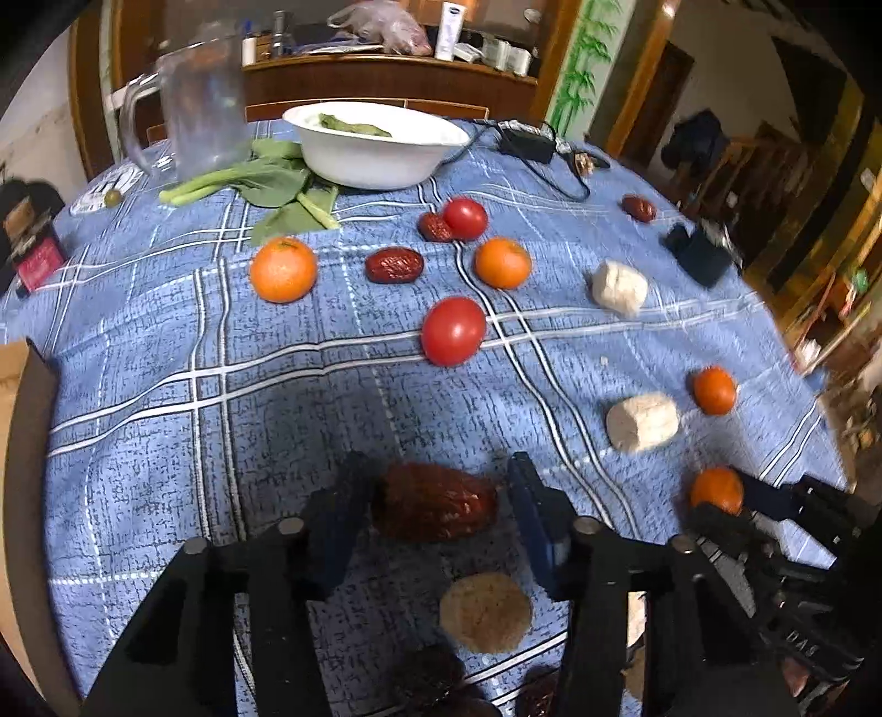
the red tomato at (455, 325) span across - 2.7cm
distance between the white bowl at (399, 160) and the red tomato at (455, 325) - 14.4cm
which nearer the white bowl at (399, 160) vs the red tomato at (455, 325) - the red tomato
